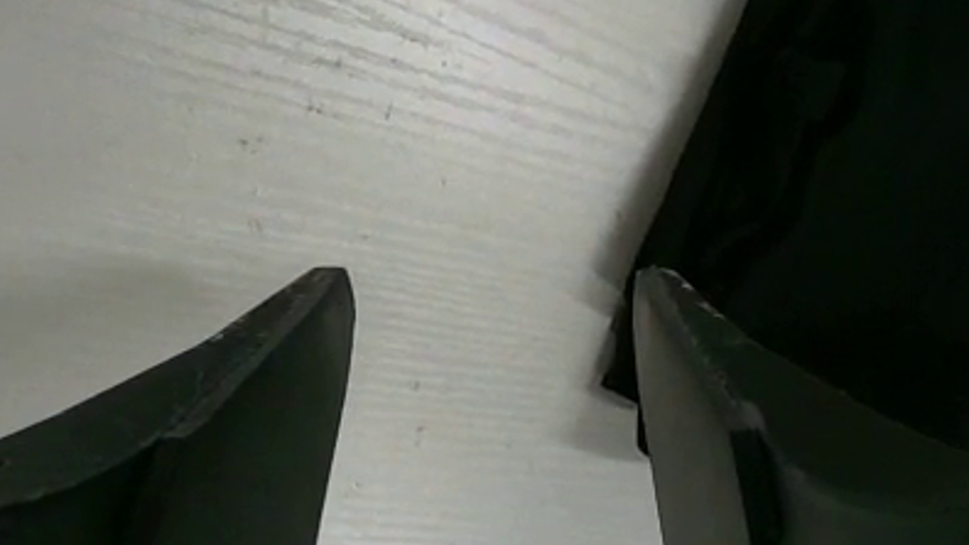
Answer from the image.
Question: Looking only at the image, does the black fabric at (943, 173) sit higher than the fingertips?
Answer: yes

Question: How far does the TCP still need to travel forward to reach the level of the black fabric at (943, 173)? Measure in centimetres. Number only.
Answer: 10

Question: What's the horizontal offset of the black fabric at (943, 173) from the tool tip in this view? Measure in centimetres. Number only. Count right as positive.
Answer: +13

